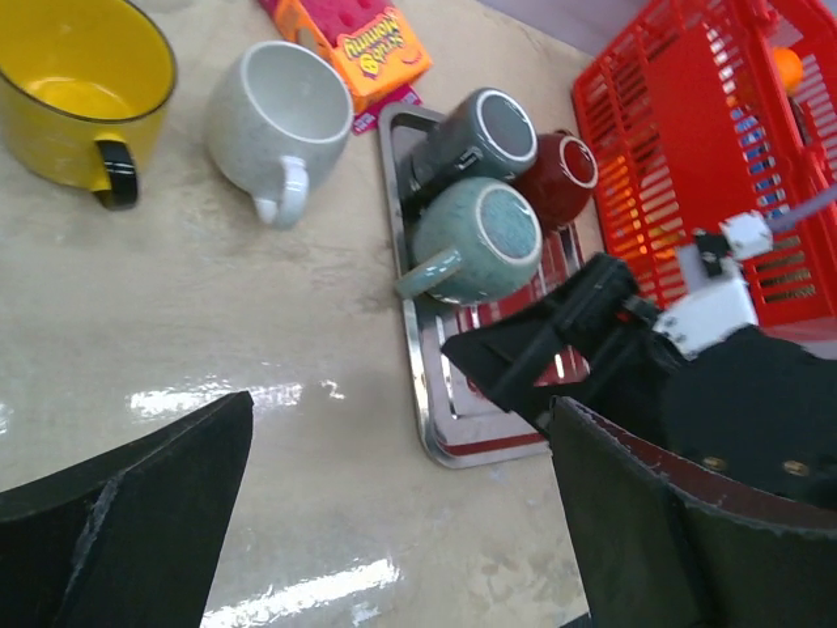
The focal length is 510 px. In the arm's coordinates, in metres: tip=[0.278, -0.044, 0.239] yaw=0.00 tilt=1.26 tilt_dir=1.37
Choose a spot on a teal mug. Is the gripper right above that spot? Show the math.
Teal mug: at (479, 236)
Where the gripper would land: (220, 461)
Gap right in the image: about 0.150 m
Gap up in the image: about 0.171 m
Image right, in the arm's axes = (cos(yaw), sin(yaw)) = (cos(0.00), sin(0.00)) = (1.000, 0.000)
Image up, in the arm's axes = (-sin(yaw), cos(yaw)) = (0.000, 1.000)
Move = gap right * image right + gap up * image up = 0.150 * (1.000, 0.000) + 0.171 * (0.000, 1.000) = (0.150, 0.171) m
New position = tip + move = (0.278, -0.044) + (0.150, 0.171) = (0.428, 0.127) m
Length of the move = sqrt(0.150^2 + 0.171^2) = 0.227 m
Lined up (within 0.02 m)? 0.227 >= 0.02, so no
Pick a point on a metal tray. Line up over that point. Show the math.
Metal tray: at (451, 431)
Where the gripper would land: (220, 461)
Gap right in the image: about 0.186 m
Gap up in the image: about 0.035 m
Image right, in the arm's axes = (cos(yaw), sin(yaw)) = (cos(0.00), sin(0.00)) = (1.000, 0.000)
Image up, in the arm's axes = (-sin(yaw), cos(yaw)) = (0.000, 1.000)
Move = gap right * image right + gap up * image up = 0.186 * (1.000, 0.000) + 0.035 * (0.000, 1.000) = (0.186, 0.035) m
New position = tip + move = (0.278, -0.044) + (0.186, 0.035) = (0.464, -0.009) m
Length of the move = sqrt(0.186^2 + 0.035^2) = 0.189 m
Lined up before moving (within 0.02 m)? 0.189 >= 0.02, so no
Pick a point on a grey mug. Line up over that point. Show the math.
Grey mug: at (479, 136)
Where the gripper would land: (220, 461)
Gap right in the image: about 0.152 m
Gap up in the image: about 0.266 m
Image right, in the arm's axes = (cos(yaw), sin(yaw)) = (cos(0.00), sin(0.00)) = (1.000, 0.000)
Image up, in the arm's axes = (-sin(yaw), cos(yaw)) = (0.000, 1.000)
Move = gap right * image right + gap up * image up = 0.152 * (1.000, 0.000) + 0.266 * (0.000, 1.000) = (0.152, 0.266) m
New position = tip + move = (0.278, -0.044) + (0.152, 0.266) = (0.430, 0.222) m
Length of the move = sqrt(0.152^2 + 0.266^2) = 0.306 m
Lined up before moving (within 0.02 m)? 0.306 >= 0.02, so no
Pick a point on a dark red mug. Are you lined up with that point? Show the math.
Dark red mug: at (557, 178)
Where the gripper would land: (220, 461)
Gap right in the image: about 0.261 m
Gap up in the image: about 0.275 m
Image right, in the arm's axes = (cos(yaw), sin(yaw)) = (cos(0.00), sin(0.00)) = (1.000, 0.000)
Image up, in the arm's axes = (-sin(yaw), cos(yaw)) = (0.000, 1.000)
Move = gap right * image right + gap up * image up = 0.261 * (1.000, 0.000) + 0.275 * (0.000, 1.000) = (0.261, 0.275) m
New position = tip + move = (0.278, -0.044) + (0.261, 0.275) = (0.539, 0.231) m
Length of the move = sqrt(0.261^2 + 0.275^2) = 0.379 m
Lined up (within 0.02 m)? 0.379 >= 0.02, so no
